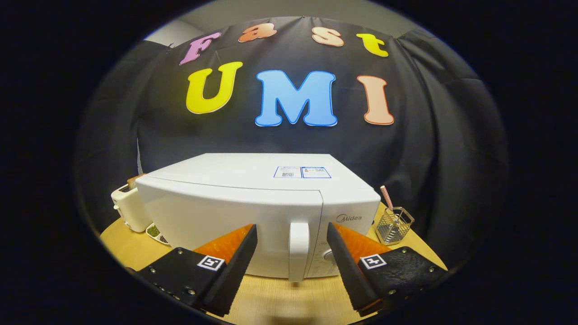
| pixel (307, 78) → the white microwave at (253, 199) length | 62.5 cm. |
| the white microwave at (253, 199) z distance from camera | 13.9 cm. |
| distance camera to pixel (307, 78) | 52.7 cm. |
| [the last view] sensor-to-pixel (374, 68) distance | 49.4 cm. |
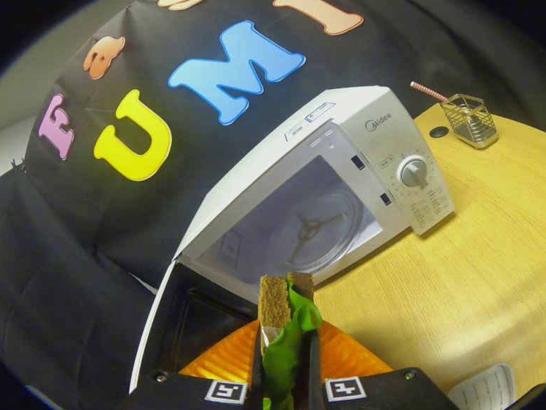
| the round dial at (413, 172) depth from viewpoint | 23.8 cm. |
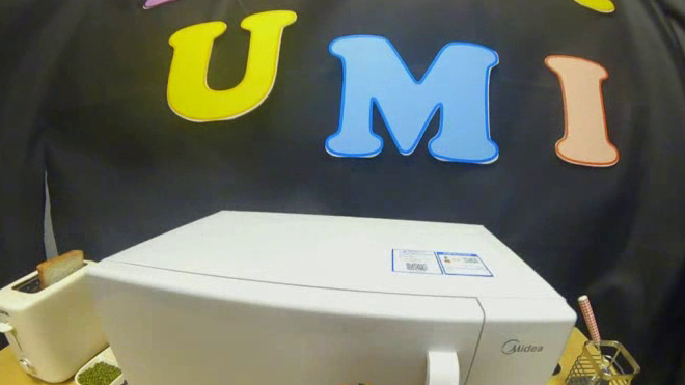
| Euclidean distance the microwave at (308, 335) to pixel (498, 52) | 71.5 cm. |
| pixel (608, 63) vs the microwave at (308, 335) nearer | The microwave at (308, 335). |
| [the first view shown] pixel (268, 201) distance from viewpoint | 13.8 cm. |
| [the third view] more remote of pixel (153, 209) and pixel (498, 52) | Pixel (153, 209). |
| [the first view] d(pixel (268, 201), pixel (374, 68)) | 84.2 cm. |
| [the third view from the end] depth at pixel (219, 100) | 55.3 cm. |
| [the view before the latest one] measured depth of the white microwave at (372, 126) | 21.2 cm. |
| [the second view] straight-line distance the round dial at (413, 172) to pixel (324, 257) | 21.7 cm. |
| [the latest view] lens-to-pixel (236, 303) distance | 20.3 cm. |
